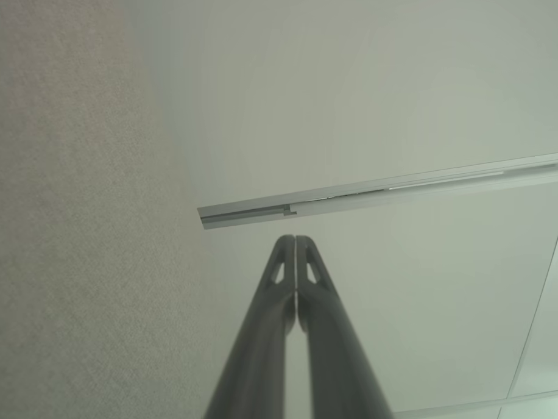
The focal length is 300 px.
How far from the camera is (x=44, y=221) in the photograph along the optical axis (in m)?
0.177

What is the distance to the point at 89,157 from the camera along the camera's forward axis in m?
0.223

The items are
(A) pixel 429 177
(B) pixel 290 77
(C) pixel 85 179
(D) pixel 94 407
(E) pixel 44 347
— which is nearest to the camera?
(E) pixel 44 347

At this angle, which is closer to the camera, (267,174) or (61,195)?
(61,195)

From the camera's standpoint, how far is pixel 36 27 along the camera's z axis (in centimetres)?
19.7

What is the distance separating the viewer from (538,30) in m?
0.438

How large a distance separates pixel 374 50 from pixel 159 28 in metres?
0.346

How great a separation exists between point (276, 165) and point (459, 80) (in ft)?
1.145

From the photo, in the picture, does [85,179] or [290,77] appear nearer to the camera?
[85,179]

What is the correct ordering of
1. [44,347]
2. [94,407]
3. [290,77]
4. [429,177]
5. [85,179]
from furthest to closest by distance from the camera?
[429,177]
[290,77]
[85,179]
[94,407]
[44,347]

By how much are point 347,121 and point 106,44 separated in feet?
1.244

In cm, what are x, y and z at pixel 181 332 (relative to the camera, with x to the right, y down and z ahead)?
(-9.7, 12.3, 29.9)

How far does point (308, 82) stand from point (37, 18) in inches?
14.73

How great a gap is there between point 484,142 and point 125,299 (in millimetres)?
603

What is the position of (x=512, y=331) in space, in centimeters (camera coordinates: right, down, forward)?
(66.8, 35.0, 77.9)

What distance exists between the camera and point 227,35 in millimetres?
488

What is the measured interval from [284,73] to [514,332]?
927mm

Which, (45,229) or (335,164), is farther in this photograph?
(335,164)

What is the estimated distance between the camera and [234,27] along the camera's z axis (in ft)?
1.587

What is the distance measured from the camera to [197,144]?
0.543 metres

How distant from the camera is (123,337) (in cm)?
22.0

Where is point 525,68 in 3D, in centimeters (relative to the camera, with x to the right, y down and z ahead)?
(41.3, -23.9, 46.9)

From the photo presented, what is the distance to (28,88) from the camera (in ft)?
0.600
